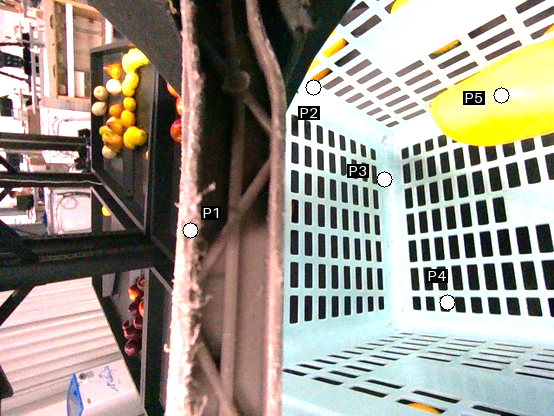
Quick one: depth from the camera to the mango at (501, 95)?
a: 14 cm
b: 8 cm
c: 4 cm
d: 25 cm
d
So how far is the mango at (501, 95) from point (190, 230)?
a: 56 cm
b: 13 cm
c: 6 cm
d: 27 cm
d
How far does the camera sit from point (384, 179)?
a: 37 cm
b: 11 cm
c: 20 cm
a
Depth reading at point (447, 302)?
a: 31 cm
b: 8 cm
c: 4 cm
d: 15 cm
a
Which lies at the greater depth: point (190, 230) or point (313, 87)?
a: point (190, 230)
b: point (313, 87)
b
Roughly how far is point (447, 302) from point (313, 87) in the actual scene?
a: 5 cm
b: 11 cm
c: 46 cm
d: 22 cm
d
